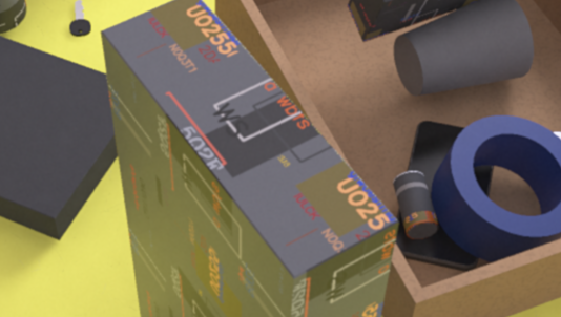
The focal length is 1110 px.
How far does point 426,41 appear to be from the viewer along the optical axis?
0.955 m

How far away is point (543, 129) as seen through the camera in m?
0.909

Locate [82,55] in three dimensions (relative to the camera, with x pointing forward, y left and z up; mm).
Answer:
(1033, 185, 97)

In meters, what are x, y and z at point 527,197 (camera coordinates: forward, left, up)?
(0.939, -0.206, -0.033)

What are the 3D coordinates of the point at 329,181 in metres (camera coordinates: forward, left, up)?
(0.546, -0.024, -0.011)

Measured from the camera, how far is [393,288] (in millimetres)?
823

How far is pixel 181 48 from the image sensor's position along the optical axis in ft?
1.968

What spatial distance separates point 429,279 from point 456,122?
0.555ft

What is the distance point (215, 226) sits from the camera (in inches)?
22.81

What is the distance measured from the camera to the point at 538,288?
0.851 metres

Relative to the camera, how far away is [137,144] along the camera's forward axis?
64.3 cm

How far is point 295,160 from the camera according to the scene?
55.4 centimetres

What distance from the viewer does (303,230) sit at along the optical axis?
527mm
